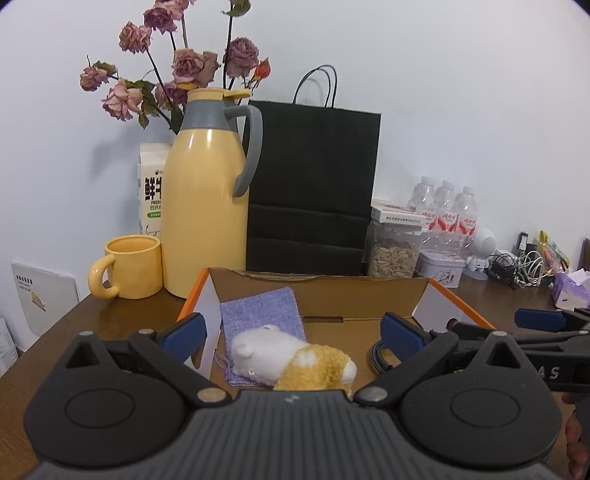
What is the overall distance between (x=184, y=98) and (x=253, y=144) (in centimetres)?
16.4

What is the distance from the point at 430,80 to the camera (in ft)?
1.724

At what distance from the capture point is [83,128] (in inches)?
21.35

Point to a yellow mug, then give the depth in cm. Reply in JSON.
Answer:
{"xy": [129, 271], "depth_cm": 35.1}

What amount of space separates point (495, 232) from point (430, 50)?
528 millimetres

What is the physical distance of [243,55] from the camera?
0.353 m

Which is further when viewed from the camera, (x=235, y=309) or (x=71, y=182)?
(x=71, y=182)

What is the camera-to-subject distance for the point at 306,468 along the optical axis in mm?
38

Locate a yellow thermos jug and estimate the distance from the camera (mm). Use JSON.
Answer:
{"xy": [205, 207], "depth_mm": 358}

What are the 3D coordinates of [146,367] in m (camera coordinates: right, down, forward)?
(-0.047, 0.038, 0.073)

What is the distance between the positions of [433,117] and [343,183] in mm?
323

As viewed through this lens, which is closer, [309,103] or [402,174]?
[309,103]

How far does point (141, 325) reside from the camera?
312 millimetres

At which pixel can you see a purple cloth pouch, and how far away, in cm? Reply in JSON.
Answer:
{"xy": [258, 314], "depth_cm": 34.0}

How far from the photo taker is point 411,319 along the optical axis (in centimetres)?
39.3

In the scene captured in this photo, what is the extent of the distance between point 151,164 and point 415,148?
56.4cm

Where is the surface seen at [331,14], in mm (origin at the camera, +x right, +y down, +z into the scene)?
(89, -551, 478)

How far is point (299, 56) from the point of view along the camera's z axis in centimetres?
51.5

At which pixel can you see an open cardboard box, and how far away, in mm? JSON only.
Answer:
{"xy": [332, 295], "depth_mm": 369}

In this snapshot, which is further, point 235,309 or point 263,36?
point 263,36

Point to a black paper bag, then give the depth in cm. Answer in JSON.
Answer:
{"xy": [313, 185], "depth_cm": 49.8}

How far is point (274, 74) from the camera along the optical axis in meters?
0.528

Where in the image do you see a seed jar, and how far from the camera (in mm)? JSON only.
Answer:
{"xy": [395, 251], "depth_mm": 514}
